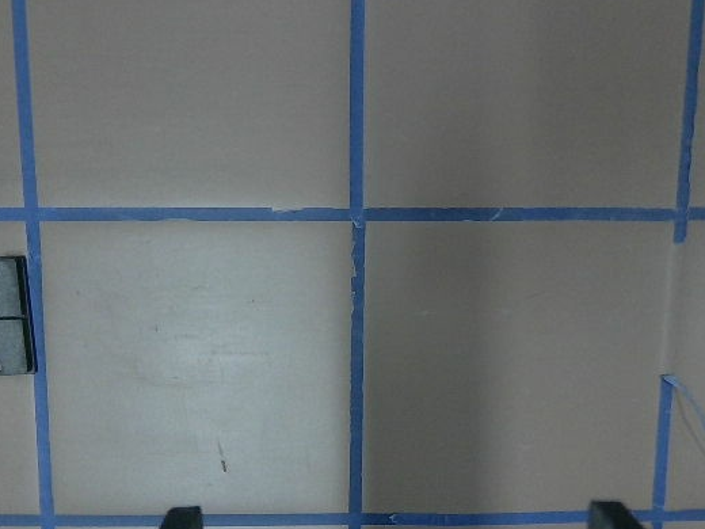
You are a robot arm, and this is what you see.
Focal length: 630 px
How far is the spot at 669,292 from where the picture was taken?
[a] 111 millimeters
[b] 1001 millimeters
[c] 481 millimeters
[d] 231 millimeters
c
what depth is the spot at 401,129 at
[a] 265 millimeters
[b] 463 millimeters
b
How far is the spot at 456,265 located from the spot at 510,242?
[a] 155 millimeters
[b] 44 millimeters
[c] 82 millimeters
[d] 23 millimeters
b
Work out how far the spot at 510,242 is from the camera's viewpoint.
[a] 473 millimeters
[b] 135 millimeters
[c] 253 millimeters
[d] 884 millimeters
a
